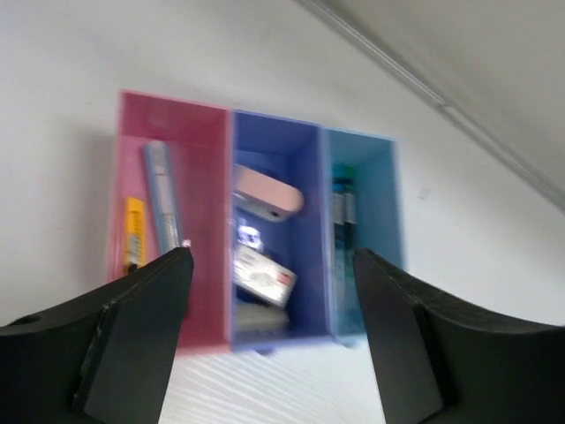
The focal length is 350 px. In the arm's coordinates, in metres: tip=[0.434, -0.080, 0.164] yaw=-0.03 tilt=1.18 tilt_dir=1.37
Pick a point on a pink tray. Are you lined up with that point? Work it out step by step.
Pink tray: pixel (199, 305)
Spot straight below the gripper: (223, 272)
Gap right in the image ≈ -0.005 m
Gap up in the image ≈ -0.020 m
Image right, in the arm's axes = (cos(yaw), sin(yaw)) = (cos(-0.03), sin(-0.03)) = (1.000, -0.030)
Image up, in the arm's axes = (-sin(yaw), cos(yaw)) = (0.030, 1.000)
Move = gap right × image right + gap up × image up = -0.005 × (1.000, -0.030) + (-0.020) × (0.030, 1.000) = (-0.006, -0.020) m
New position = tip + move = (0.434, -0.080) + (-0.006, -0.020) = (0.428, -0.100) m
Length of the move = √((-0.006)² + (-0.020)²) = 0.021 m
Lined up (within 0.02 m)? 0.021 ≥ 0.02, so no
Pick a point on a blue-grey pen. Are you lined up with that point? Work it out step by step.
Blue-grey pen: pixel (161, 197)
Spot straight below the gripper: (223, 272)
Gap right in the image ≈ -0.041 m
Gap up in the image ≈ 0.063 m
Image right, in the arm's axes = (cos(yaw), sin(yaw)) = (cos(-0.03), sin(-0.03)) = (1.000, -0.030)
Image up, in the arm's axes = (-sin(yaw), cos(yaw)) = (0.030, 1.000)
Move = gap right × image right + gap up × image up = -0.041 × (1.000, -0.030) + 0.063 × (0.030, 1.000) = (-0.039, 0.064) m
New position = tip + move = (0.434, -0.080) + (-0.039, 0.064) = (0.395, -0.016) m
Length of the move = √((-0.039)² + 0.064²) = 0.075 m
Lined up (within 0.02 m)? 0.075 ≥ 0.02, so no
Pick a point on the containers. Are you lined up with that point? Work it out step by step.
Containers: pixel (216, 177)
Spot straight below the gripper: (223, 272)
Gap right in the image ≈ -0.002 m
Gap up in the image ≈ 0.077 m
Image right, in the arm's axes = (cos(yaw), sin(yaw)) = (cos(-0.03), sin(-0.03)) = (1.000, -0.030)
Image up, in the arm's axes = (-sin(yaw), cos(yaw)) = (0.030, 1.000)
Move = gap right × image right + gap up × image up = -0.002 × (1.000, -0.030) + 0.077 × (0.030, 1.000) = (0.000, 0.077) m
New position = tip + move = (0.434, -0.080) + (0.000, 0.077) = (0.434, -0.003) m
Length of the move = √(0.000² + 0.077²) = 0.077 m
Lined up (within 0.02 m)? 0.077 ≥ 0.02, so no
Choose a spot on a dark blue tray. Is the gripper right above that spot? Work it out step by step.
Dark blue tray: pixel (305, 222)
Spot straight below the gripper: (223, 272)
Gap right in the image ≈ 0.073 m
Gap up in the image ≈ 0.047 m
Image right, in the arm's axes = (cos(yaw), sin(yaw)) = (cos(-0.03), sin(-0.03)) = (1.000, -0.030)
Image up, in the arm's axes = (-sin(yaw), cos(yaw)) = (0.030, 1.000)
Move = gap right × image right + gap up × image up = 0.073 × (1.000, -0.030) + 0.047 × (0.030, 1.000) = (0.074, 0.045) m
New position = tip + move = (0.434, -0.080) + (0.074, 0.045) = (0.508, -0.035) m
Length of the move = √(0.074² + 0.045²) = 0.087 m
Lined up (within 0.02 m)? 0.087 ≥ 0.02, so no
